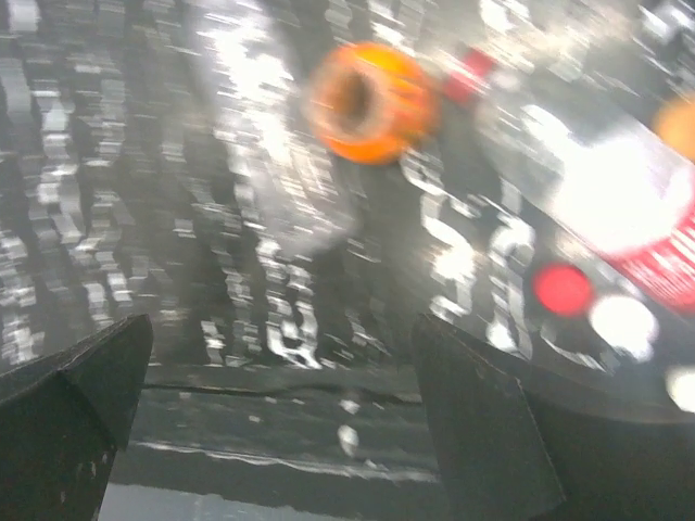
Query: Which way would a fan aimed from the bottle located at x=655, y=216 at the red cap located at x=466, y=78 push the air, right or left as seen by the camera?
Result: left
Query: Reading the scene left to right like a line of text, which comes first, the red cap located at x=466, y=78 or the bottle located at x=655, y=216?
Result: the red cap
